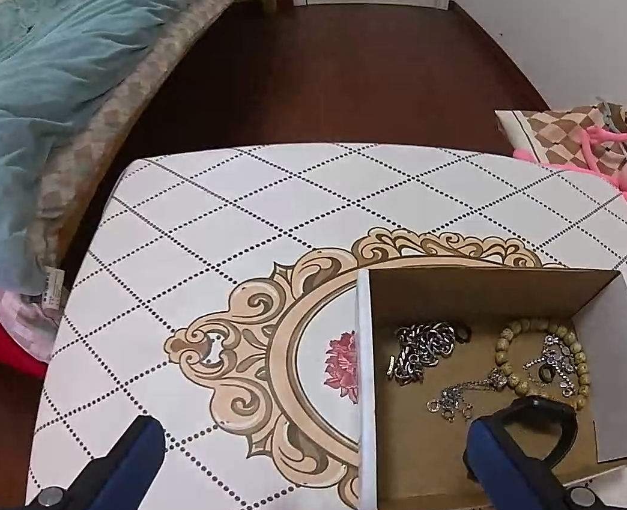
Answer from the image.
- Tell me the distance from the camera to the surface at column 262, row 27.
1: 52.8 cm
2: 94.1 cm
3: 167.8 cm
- 3: 167.8 cm
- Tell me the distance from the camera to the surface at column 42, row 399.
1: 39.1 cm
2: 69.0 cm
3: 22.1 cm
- 3: 22.1 cm
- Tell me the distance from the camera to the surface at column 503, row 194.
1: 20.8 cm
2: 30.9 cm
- 2: 30.9 cm
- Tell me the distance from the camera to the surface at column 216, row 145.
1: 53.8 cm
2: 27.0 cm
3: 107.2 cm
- 3: 107.2 cm
